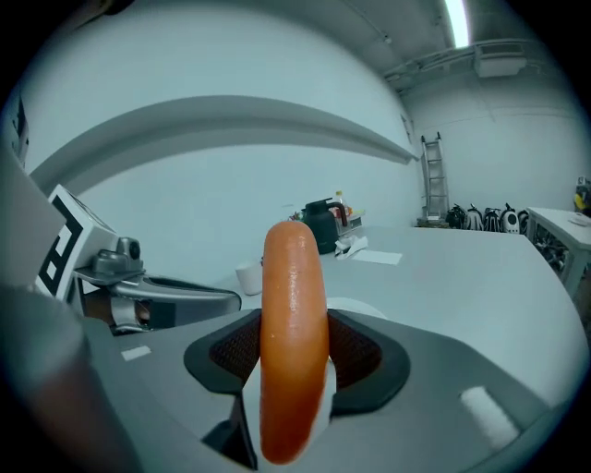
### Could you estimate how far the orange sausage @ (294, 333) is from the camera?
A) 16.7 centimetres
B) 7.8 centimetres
B

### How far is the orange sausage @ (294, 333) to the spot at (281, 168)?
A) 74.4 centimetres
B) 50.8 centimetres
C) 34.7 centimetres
A

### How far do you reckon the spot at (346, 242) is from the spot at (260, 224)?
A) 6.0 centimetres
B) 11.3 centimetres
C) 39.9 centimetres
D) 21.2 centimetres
C

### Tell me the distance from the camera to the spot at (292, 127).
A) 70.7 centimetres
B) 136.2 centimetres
A

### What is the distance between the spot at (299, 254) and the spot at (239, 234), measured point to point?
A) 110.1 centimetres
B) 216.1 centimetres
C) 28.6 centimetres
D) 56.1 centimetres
D

